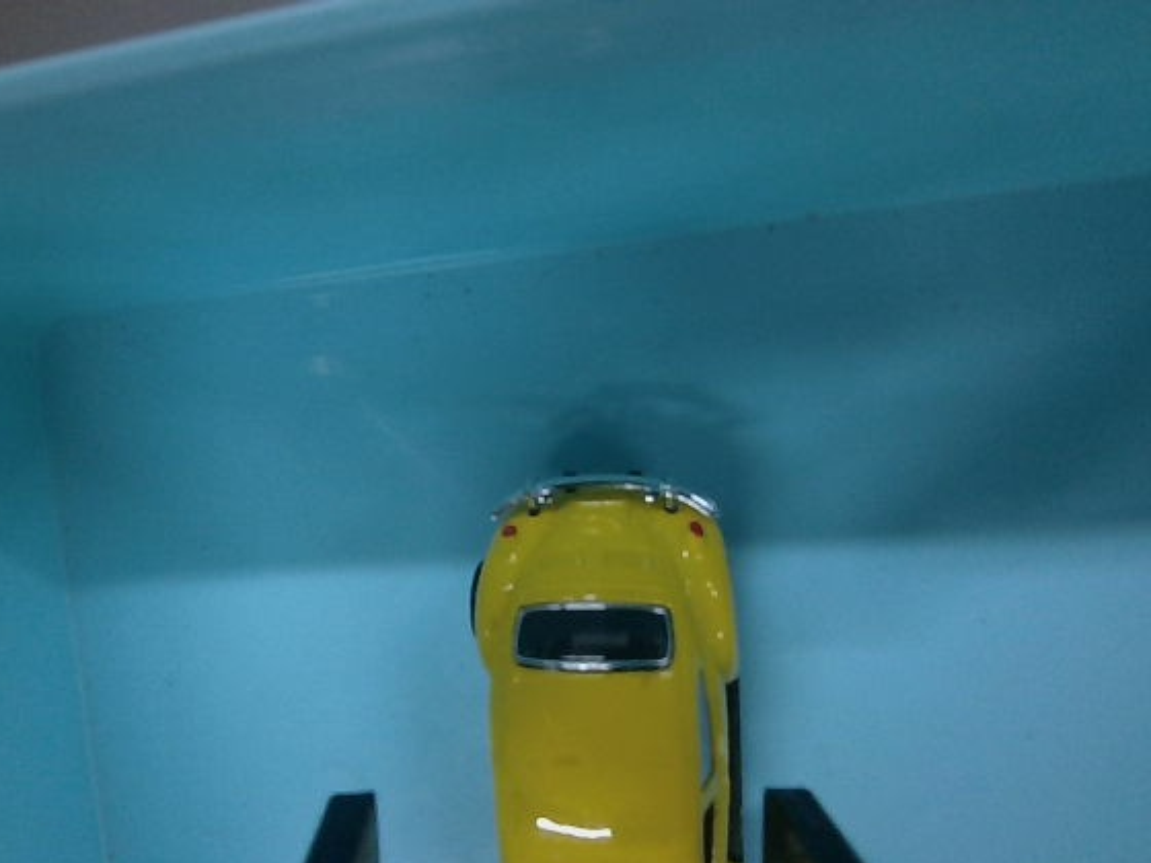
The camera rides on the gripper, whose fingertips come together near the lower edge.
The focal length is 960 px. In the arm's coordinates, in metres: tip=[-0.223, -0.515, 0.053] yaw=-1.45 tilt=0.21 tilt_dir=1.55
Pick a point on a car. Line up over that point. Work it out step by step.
Car: pixel (601, 590)
Spot straight below the gripper: (578, 804)
Gap right in the picture ~ 0.005 m
Gap up in the picture ~ 0.039 m
Picture right, in the arm's axes = (cos(yaw), sin(yaw)) = (cos(-1.45), sin(-1.45)) = (0.121, -0.993)
Picture up, in the arm's axes = (-sin(yaw), cos(yaw)) = (0.993, 0.121)
Move = gap right * picture right + gap up * picture up = 0.005 * (0.121, -0.993) + 0.039 * (0.993, 0.121) = (0.039, 0.000) m
Target = tip + move = (-0.223, -0.515) + (0.039, 0.000) = (-0.184, -0.515) m
Distance to move = sqrt(0.039**2 + 0.000**2) = 0.039 m
Lined up to begin with (within 0.02 m)? 0.039 >= 0.02, so no
